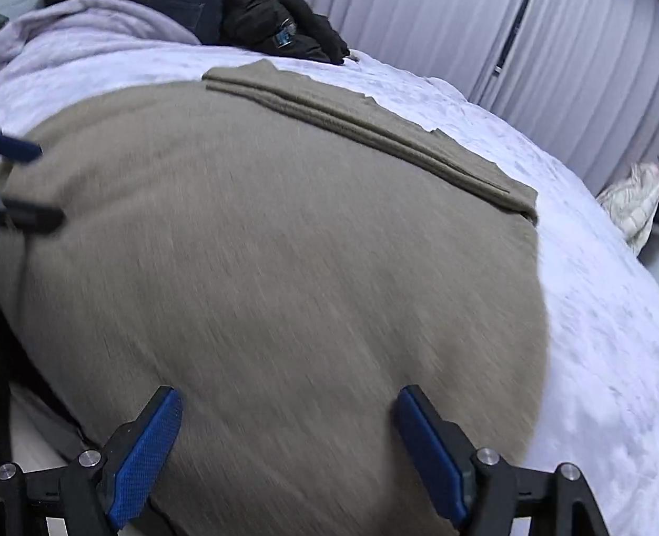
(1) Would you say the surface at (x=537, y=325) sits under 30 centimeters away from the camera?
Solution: yes
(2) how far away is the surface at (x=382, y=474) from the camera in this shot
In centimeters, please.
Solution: Roughly 8.7 centimeters.
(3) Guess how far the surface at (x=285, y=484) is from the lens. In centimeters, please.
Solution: Somewhere near 8.1 centimeters.
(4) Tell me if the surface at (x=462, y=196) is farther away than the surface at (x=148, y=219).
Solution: yes
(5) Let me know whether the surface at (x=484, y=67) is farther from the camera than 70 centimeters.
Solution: yes
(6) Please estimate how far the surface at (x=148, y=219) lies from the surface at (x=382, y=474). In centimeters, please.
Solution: About 14.3 centimeters, straight-line.
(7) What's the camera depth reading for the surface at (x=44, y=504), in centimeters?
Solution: Looks like 3.7 centimeters.
